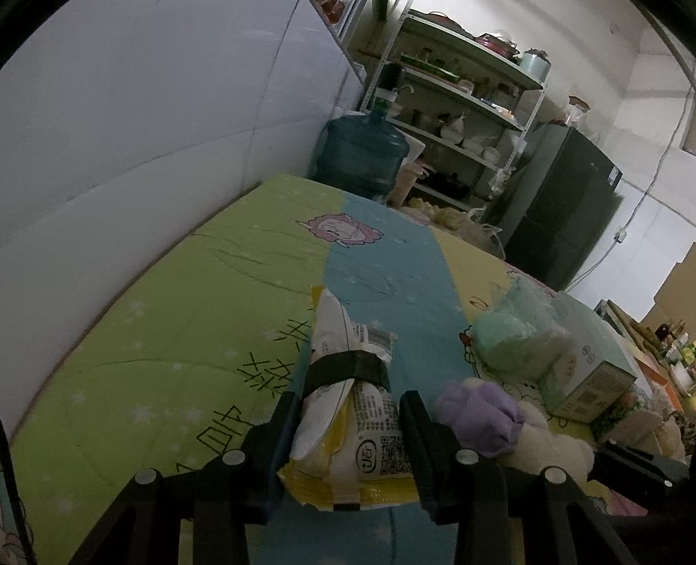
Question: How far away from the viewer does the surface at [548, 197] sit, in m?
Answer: 1.589m

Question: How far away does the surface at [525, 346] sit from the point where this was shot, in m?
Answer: 0.186m

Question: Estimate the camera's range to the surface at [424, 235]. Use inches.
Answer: 15.3in

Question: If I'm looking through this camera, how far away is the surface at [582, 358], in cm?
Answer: 16.7cm

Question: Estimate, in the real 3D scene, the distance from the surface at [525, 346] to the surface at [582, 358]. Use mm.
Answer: 50mm

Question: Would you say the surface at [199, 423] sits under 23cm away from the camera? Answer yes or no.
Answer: yes

